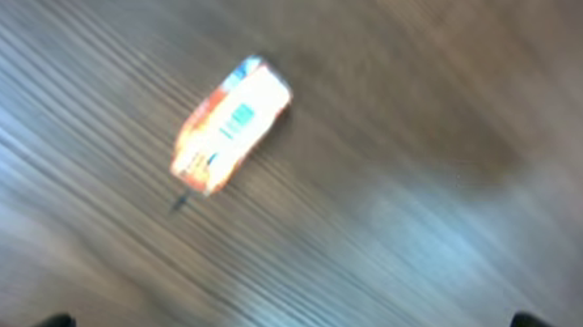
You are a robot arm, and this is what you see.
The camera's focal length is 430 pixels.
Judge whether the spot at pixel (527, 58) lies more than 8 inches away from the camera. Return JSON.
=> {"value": true}
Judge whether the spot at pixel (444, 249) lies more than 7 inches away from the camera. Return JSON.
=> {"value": true}
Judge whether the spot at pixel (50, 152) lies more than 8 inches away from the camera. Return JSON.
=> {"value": true}
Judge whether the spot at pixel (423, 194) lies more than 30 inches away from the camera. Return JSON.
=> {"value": false}
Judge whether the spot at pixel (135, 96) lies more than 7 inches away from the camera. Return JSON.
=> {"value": true}
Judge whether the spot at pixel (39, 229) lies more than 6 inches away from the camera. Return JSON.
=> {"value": true}
